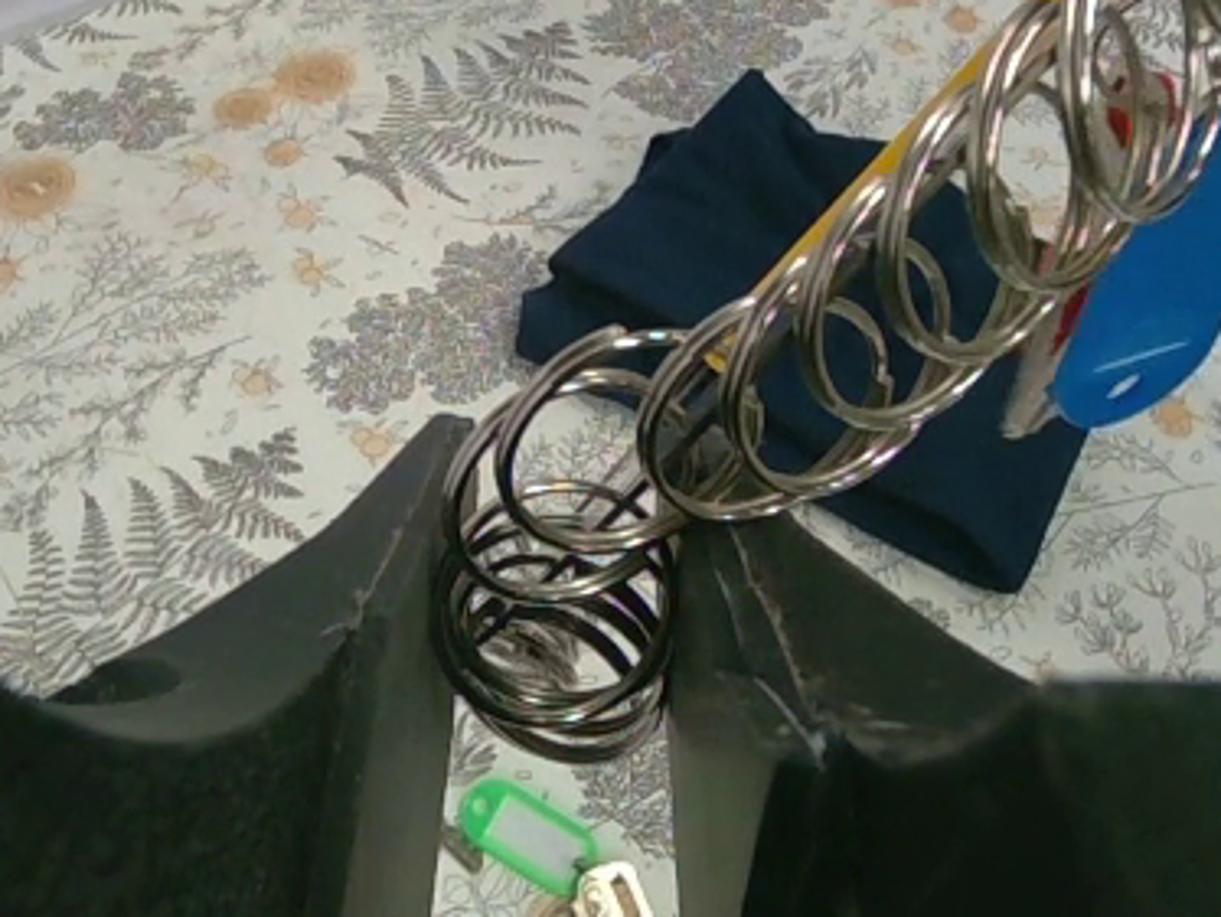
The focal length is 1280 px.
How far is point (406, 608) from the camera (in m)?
0.089
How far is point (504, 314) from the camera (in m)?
0.551
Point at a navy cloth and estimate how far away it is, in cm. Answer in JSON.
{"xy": [726, 194], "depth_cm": 55.4}
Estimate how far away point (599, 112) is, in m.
0.637
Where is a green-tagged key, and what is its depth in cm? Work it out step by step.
Location: (507, 823)
Endpoints: (469, 797), (581, 870)
Apparent size = √((581 - 469)² + (870 - 797)²) = 134 px
Actual size ≈ 4.3 cm
Distance from the camera = focal length × actual size / apparent size = 1280 × 4.3 / 134 = 41.1 cm
